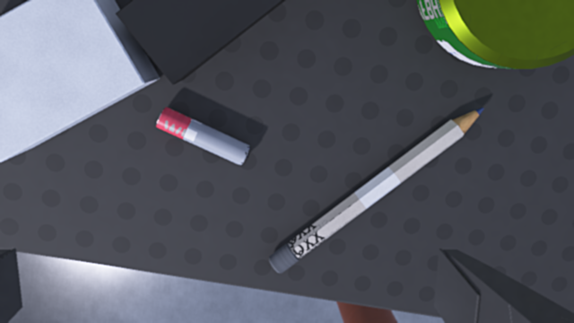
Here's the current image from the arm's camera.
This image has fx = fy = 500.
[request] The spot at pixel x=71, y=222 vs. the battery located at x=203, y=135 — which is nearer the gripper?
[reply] the battery located at x=203, y=135
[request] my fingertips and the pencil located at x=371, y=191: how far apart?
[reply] approximately 133 mm
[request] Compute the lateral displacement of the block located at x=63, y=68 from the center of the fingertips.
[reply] 72 mm to the left
